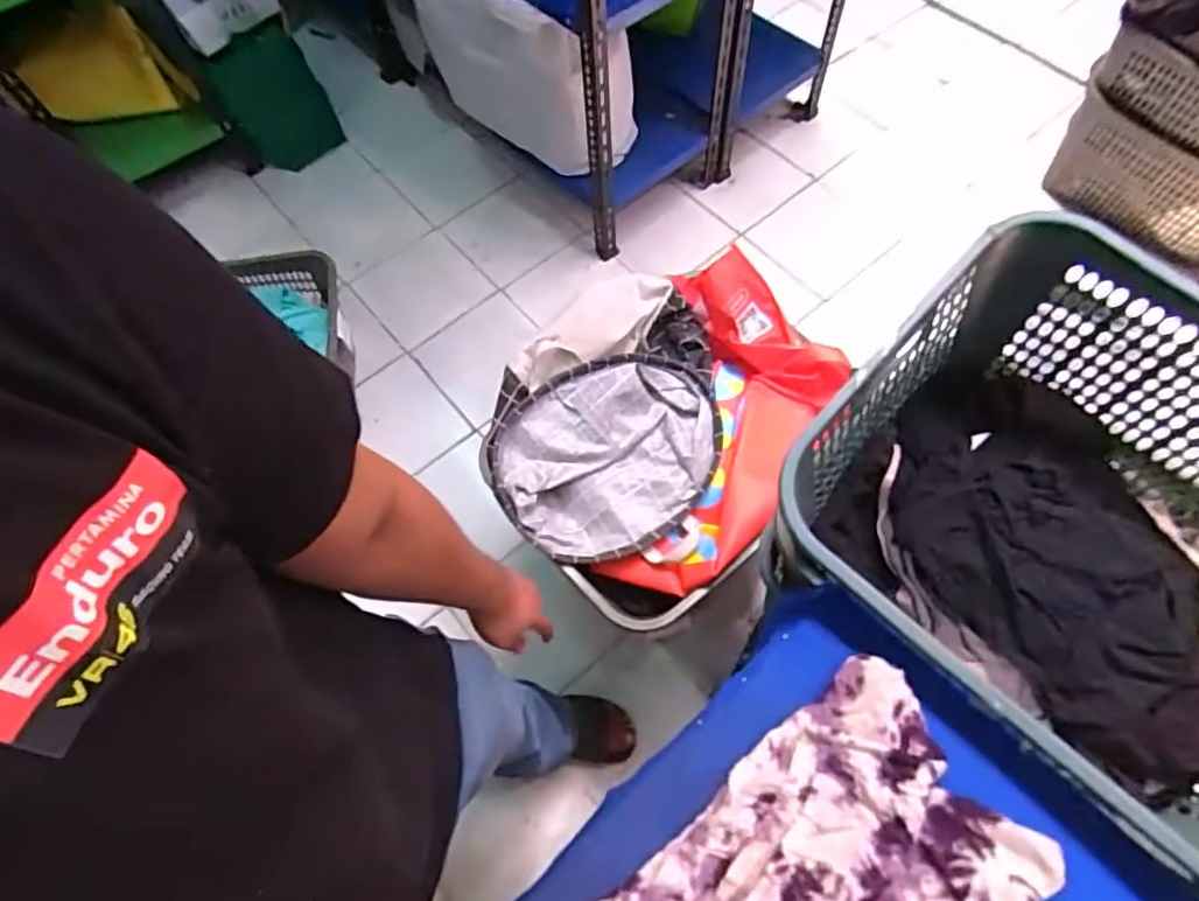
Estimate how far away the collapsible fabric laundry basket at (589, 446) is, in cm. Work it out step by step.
Edges: (483, 452), (720, 452)
Actual size: about 36.5 cm
Size in pixels = 720 - 483 = 237 px
Focal length: about 670 px
Depth = focal length * actual size / size in pixels = 670 * 36.5 / 237 = 103.2 cm
